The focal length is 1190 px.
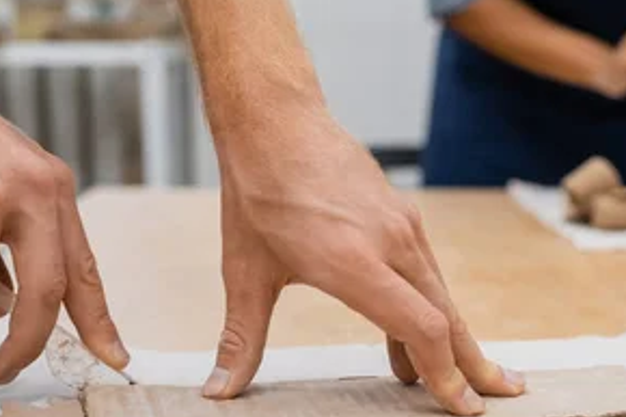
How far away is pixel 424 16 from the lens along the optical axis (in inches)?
118

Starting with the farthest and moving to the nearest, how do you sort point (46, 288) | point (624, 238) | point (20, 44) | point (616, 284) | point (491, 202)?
point (20, 44) → point (491, 202) → point (624, 238) → point (616, 284) → point (46, 288)

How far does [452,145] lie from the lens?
2.10 metres

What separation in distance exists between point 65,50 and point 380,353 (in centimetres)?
217

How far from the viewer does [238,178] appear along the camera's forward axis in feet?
2.42

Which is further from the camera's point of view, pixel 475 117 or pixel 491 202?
pixel 475 117

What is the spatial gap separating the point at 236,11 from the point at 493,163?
1.31m

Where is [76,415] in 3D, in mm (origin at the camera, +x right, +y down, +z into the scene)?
(-136, 119, 690)

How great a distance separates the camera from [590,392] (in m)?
0.72

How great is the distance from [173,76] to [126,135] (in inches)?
13.2

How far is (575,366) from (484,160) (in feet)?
4.11

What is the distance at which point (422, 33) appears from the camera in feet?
9.86

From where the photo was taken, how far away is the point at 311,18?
296 cm

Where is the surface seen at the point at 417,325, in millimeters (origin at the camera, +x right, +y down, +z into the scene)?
(59, 66, 673)

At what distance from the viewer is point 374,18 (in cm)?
298

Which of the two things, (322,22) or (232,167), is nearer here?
(232,167)

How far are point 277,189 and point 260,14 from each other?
140 millimetres

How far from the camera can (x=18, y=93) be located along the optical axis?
3.28 metres

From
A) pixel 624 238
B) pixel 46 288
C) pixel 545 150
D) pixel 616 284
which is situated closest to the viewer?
pixel 46 288

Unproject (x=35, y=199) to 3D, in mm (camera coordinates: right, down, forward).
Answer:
(-156, -5, 674)

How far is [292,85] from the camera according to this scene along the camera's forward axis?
765 mm

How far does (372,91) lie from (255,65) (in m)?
2.27
